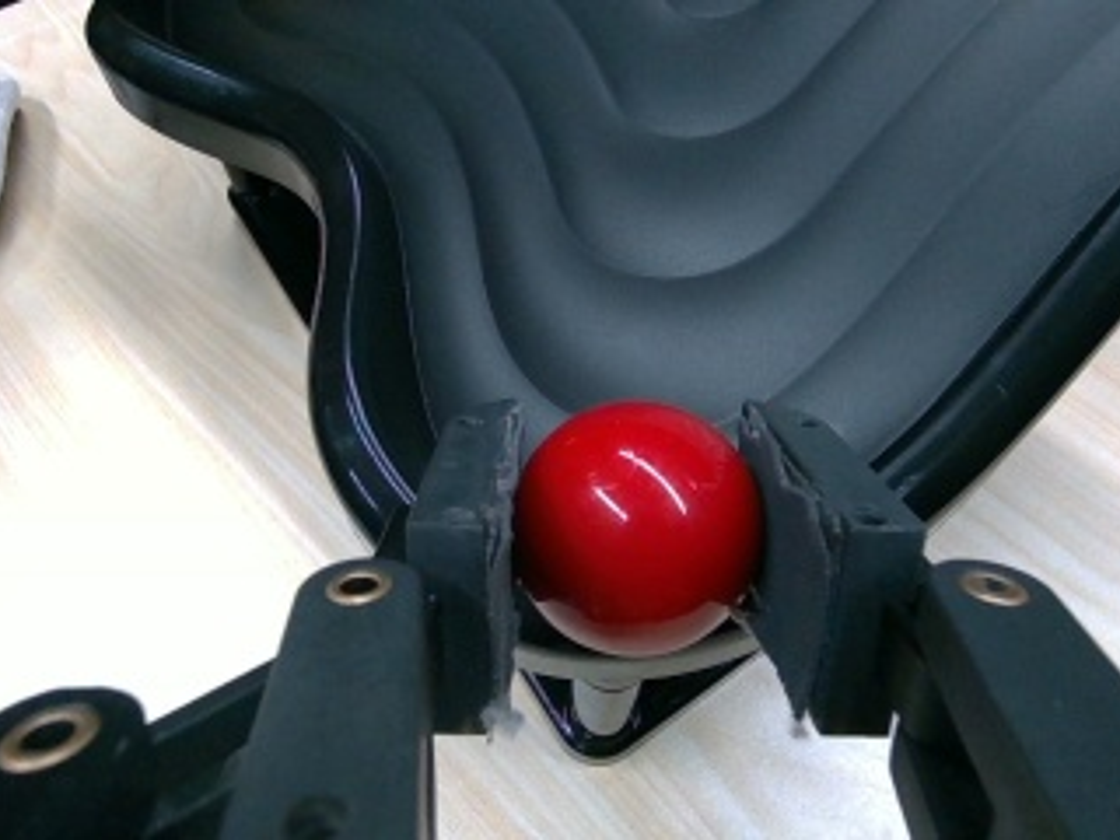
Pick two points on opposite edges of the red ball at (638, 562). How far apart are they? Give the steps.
Actual span ~ 3.1 cm
Edge pixels: (638, 404), (638, 656)
Span in the image = 656 - 404 = 252 px
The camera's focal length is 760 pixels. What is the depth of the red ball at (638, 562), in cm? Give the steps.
Distance = focal length * actual span / span in the image = 760 * 3.1 / 252 = 9.3 cm
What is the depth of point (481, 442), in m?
0.09
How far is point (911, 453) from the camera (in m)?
0.12
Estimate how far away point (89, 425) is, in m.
0.27
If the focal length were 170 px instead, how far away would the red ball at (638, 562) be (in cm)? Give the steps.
Distance = focal length * actual span / span in the image = 170 * 3.1 / 252 = 2.1 cm
